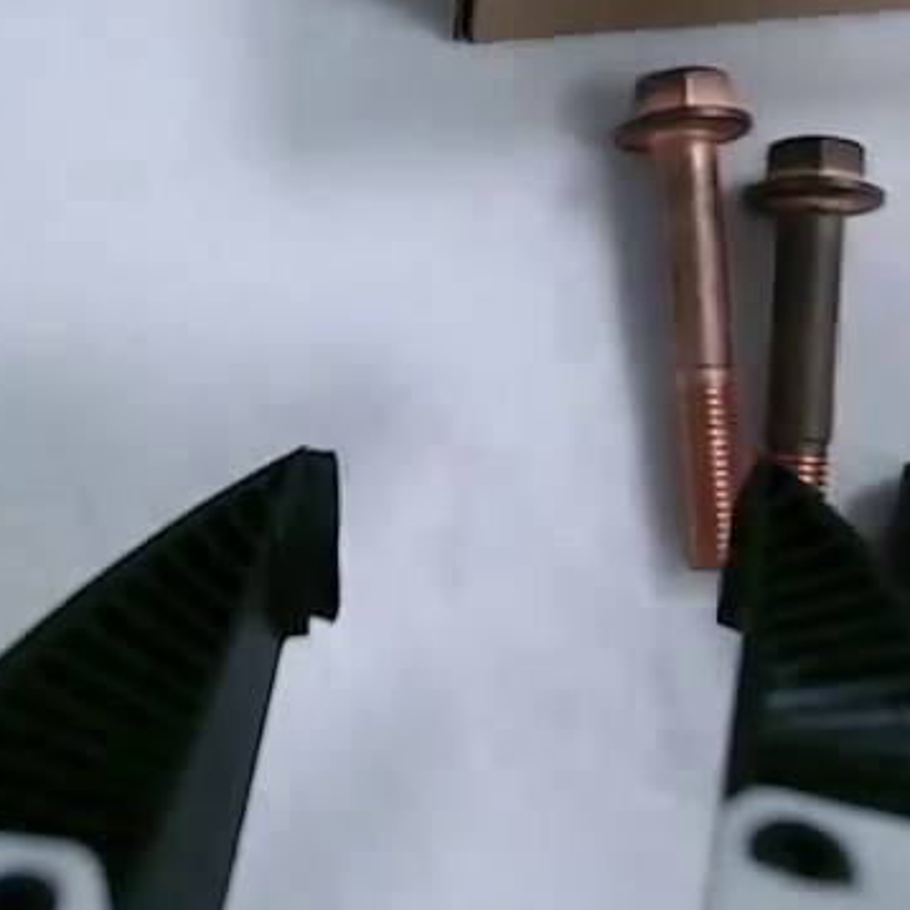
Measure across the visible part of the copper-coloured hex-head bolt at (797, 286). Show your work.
Real size ≈ 4.7 cm
Opposite edges: (767, 434), (828, 137)
Apparent size = √((828 - 767)² + (434 - 137)²) = 303 px
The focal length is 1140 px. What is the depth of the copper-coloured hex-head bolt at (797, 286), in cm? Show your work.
Depth = focal length × real size / apparent size = 1140 × 4.7 / 303 = 17.7 cm
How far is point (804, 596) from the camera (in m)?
0.106
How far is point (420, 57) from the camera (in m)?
0.199
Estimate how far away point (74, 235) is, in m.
0.192
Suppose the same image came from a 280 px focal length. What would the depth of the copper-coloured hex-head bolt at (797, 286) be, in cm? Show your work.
Depth = focal length × real size / apparent size = 280 × 4.7 / 303 = 4.3 cm
